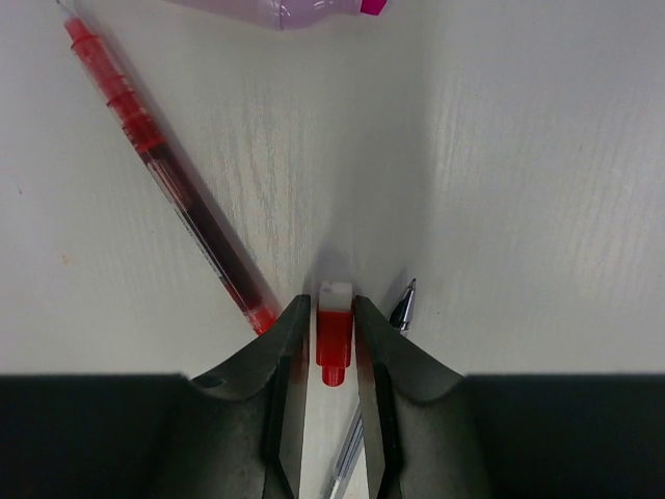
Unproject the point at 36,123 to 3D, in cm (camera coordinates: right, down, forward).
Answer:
(-9.8, -4.3, 13.2)

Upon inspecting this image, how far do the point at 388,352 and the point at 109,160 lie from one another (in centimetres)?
11.1

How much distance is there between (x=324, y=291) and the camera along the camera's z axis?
14.2 cm

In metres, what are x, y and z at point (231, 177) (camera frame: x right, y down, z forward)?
(-0.035, -0.025, 0.134)

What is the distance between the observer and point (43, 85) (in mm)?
127

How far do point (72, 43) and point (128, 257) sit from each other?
7.0 cm

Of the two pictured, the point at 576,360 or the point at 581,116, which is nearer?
the point at 581,116

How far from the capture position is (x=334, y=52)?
0.382ft

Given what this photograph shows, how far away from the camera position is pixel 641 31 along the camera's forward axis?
10.8 centimetres

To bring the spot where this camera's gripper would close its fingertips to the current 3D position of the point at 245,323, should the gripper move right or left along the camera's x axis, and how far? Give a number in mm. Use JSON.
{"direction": "left", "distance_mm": 33}

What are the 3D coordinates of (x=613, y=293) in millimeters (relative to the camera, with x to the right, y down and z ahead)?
(95, 14, 139)

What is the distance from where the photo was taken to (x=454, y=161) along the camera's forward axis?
4.96 inches

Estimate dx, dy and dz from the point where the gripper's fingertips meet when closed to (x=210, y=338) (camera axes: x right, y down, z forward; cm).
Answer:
(-4.8, 1.4, 1.1)

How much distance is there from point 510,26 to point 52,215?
0.161 meters

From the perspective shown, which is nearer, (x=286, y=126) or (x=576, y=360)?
(x=286, y=126)

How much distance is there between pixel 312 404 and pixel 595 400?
0.149 metres

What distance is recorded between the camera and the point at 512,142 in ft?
0.401

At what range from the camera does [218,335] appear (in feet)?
0.524

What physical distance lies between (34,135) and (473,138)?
0.466 feet

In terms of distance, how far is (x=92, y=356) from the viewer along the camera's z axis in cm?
16.9

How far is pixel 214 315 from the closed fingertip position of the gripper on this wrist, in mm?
46

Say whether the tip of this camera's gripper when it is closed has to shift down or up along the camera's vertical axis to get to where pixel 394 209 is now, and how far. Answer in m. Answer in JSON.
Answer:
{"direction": "up", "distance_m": 0.034}

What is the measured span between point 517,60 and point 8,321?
210 mm

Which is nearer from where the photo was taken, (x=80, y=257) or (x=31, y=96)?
(x=31, y=96)

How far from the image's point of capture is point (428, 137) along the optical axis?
0.406 ft
